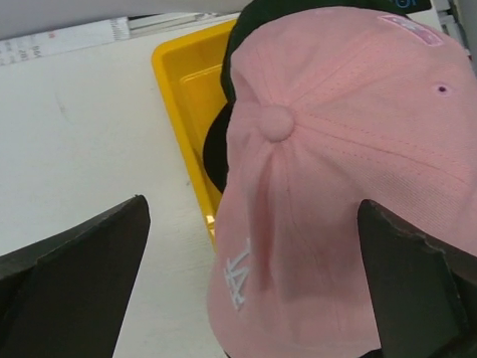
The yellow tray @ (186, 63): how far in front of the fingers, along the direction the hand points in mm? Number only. 264
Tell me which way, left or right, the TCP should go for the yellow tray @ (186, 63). left
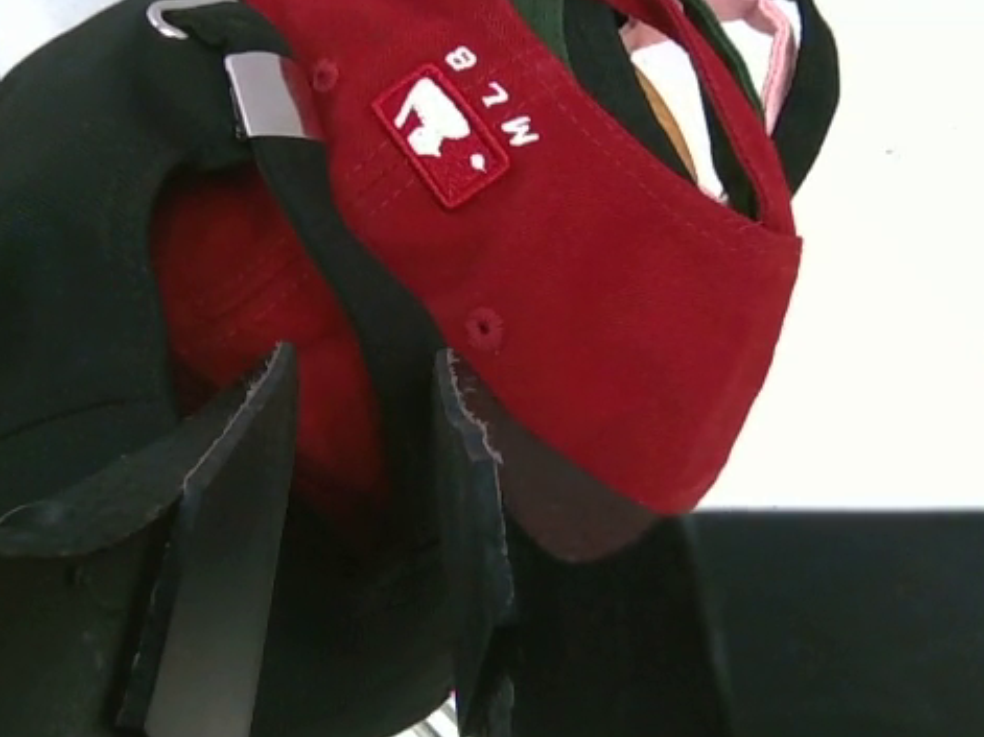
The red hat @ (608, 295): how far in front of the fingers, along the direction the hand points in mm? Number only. 23
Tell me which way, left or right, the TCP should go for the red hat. right
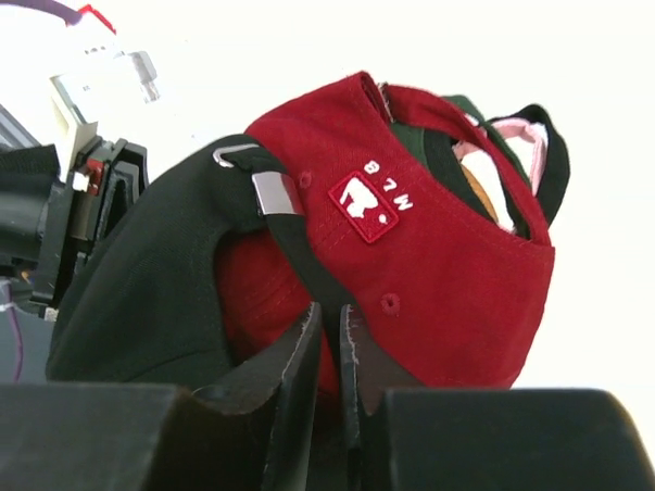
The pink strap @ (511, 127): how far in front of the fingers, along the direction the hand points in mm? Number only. 103
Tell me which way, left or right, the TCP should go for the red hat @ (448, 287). right
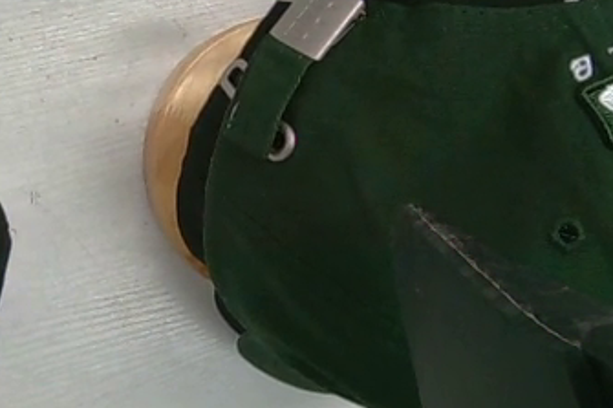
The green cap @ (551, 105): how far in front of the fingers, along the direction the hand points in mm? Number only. 31
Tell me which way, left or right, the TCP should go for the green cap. right
